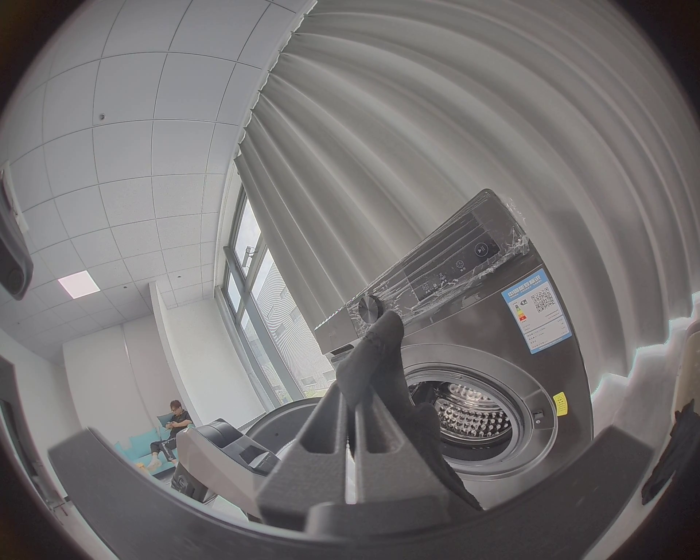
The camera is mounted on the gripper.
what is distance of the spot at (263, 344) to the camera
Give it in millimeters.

Estimated at 2478 millimeters.

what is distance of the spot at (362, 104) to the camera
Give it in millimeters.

Estimated at 707 millimeters.

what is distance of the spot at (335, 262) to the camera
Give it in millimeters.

Estimated at 1017 millimeters.

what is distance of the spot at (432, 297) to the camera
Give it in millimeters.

Estimated at 287 millimeters.

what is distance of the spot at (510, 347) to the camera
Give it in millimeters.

Estimated at 222 millimeters.

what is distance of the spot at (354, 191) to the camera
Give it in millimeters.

Estimated at 861 millimeters.

